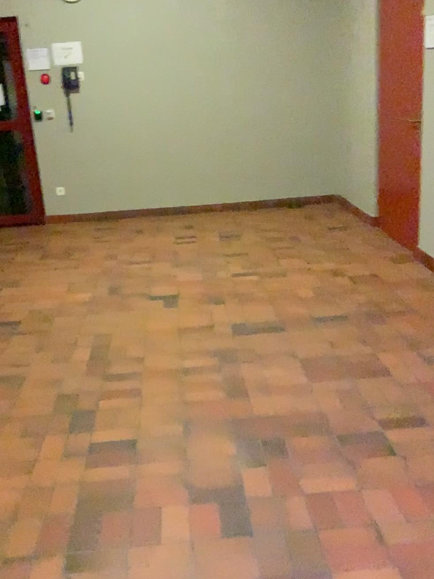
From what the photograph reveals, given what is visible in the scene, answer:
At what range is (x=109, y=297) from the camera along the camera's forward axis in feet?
15.9

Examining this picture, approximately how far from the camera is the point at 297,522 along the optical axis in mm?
2340

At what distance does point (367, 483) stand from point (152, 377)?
135 centimetres

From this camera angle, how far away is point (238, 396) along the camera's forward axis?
129 inches

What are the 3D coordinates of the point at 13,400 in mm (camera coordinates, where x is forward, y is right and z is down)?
(3367, -979, 532)

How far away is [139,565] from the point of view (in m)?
2.18

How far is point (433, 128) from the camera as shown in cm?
487

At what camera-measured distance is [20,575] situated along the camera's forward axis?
2.16 m

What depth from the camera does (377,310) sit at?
429cm

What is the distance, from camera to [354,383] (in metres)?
3.34

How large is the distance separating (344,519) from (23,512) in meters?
1.12

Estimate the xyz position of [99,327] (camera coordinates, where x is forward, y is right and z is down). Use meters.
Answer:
(4.28, -0.72, 0.23)

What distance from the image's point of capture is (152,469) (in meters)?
2.72

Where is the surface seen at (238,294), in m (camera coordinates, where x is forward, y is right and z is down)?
(4.75, 0.14, 0.03)
